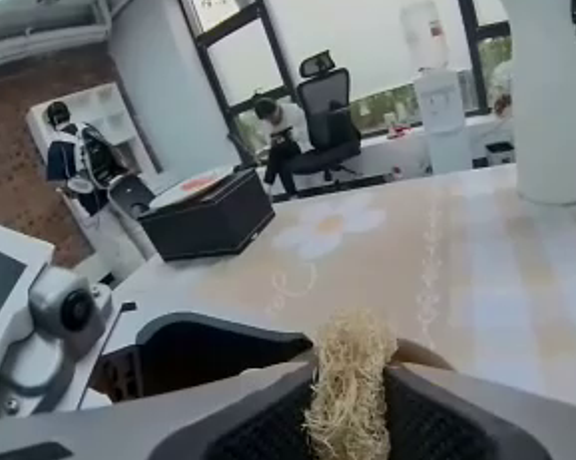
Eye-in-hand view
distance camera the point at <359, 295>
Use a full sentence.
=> The point at <359, 295> has a depth from the camera of 0.268 m.
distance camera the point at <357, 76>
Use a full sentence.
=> The point at <357, 76> has a depth from the camera of 2.498 m.
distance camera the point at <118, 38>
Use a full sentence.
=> The point at <118, 38> has a depth from the camera of 3.121 m.
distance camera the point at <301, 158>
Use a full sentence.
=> The point at <301, 158> has a depth from the camera of 2.478 m.
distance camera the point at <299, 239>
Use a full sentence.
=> The point at <299, 239> has a depth from the camera of 0.426 m.
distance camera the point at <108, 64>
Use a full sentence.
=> The point at <108, 64> has a depth from the camera of 3.284 m.
